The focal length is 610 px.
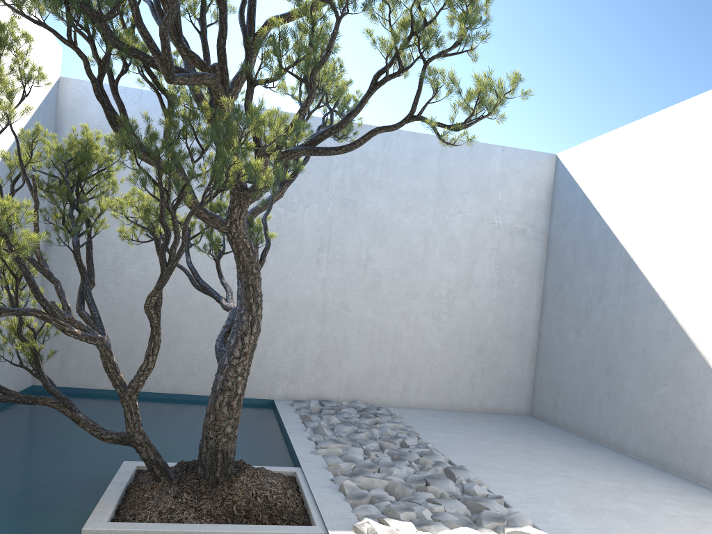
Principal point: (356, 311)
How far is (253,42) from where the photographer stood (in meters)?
2.63

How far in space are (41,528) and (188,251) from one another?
5.21 ft

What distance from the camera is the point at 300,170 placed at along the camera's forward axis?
3370mm

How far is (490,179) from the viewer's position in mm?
6303

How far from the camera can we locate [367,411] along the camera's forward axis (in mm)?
5687

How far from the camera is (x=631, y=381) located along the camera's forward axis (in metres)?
4.94

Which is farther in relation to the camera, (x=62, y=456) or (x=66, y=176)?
(x=62, y=456)

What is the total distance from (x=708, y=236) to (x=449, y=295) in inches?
98.6

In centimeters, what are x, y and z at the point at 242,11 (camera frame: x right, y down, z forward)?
(-45, -118, 242)

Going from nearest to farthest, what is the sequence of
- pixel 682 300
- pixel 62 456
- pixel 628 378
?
pixel 62 456 → pixel 682 300 → pixel 628 378

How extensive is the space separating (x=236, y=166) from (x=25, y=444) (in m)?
2.62

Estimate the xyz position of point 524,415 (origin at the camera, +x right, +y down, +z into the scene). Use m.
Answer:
(1.76, 1.08, 6.43)

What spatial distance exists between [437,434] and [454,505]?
75.7 inches

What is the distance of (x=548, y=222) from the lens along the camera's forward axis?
6.45 meters

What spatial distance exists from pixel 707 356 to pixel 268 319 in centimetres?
367

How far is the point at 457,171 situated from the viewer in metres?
6.23

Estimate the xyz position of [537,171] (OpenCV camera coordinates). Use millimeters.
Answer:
(1887, -1461, 6406)

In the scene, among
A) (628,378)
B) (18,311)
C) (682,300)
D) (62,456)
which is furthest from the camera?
(628,378)

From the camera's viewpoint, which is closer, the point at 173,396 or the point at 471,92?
the point at 471,92

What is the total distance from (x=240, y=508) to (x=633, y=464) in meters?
3.15

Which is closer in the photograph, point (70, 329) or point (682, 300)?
point (70, 329)

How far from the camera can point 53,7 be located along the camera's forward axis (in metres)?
2.08

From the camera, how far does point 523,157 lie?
6.37 metres
